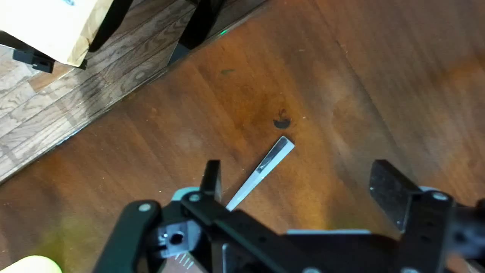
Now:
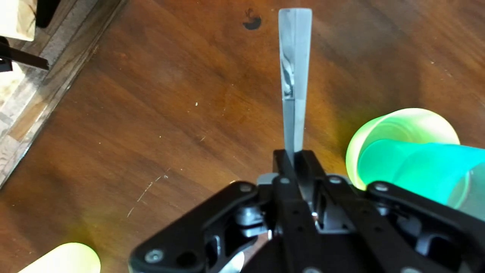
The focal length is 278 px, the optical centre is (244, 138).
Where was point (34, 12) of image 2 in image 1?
[89, 43]
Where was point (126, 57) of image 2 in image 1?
[156, 112]
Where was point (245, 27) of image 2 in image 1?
[273, 123]
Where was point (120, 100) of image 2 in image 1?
[136, 147]
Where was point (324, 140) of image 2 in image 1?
hidden
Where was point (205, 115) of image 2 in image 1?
hidden
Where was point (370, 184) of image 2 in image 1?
on the gripper
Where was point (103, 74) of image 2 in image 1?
[130, 120]
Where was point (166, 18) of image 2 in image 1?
[205, 91]
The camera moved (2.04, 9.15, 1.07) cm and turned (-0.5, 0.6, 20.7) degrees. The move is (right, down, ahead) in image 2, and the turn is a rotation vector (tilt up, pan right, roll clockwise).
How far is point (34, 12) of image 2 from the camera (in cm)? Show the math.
In image 1: (89, 43)
Lens distortion: small
Corrected for the turn = (89, 43) rotated by (0.5, -0.6, -20.7) degrees = (61, 102)
Parallax in y = 102 − 12 = 90 px
Pixels from centre = 102 − 138 = -36 px
Depth = (focal length × move down − pixels from centre × move ahead) ÷ parallax = (278 × 9.15 − (-36) × 1.07) ÷ 90 = (2543.7 − (-38.52)) ÷ 90 = 2582.22 ÷ 90 = 28.7 cm
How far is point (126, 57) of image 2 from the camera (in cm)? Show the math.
In image 1: (156, 112)
Lens distortion: small
Corrected for the turn = (156, 112) rotated by (0.5, -0.6, -20.7) degrees = (149, 143)
Parallax in y = 143 − 57 = 86 px
Pixels from centre = 143 − 138 = 5 px
Depth = (focal length × move down − pixels from centre × move ahead) ÷ parallax = (278 × 9.15 − 5 × 1.07) ÷ 86 = (2543.7 − 5.35) ÷ 86 = 2538.35 ÷ 86 = 29.5 cm
